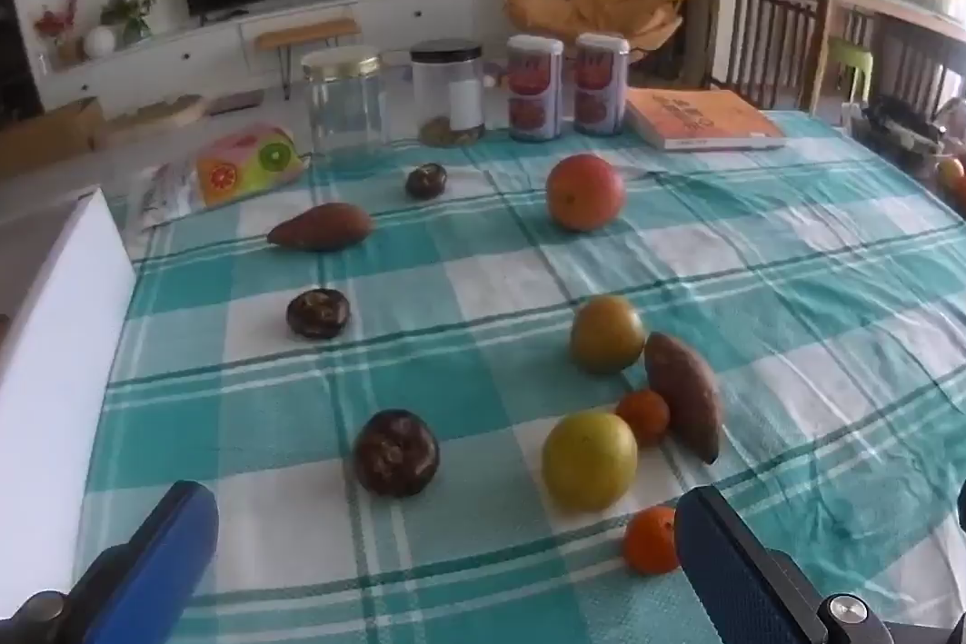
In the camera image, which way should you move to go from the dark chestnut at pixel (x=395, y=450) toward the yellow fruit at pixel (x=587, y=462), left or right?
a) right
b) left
a
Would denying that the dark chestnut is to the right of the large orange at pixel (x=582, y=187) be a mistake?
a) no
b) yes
a
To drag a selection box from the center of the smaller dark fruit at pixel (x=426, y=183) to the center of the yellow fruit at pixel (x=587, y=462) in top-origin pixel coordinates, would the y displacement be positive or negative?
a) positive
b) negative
a
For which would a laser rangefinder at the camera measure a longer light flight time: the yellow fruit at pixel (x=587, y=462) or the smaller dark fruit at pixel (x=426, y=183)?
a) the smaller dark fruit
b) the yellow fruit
a
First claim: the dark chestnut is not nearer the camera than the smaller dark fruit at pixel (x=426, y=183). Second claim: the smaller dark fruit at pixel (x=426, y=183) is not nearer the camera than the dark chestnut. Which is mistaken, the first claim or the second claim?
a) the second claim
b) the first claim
b
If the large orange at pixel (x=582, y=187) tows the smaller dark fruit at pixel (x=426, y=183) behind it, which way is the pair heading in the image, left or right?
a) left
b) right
b
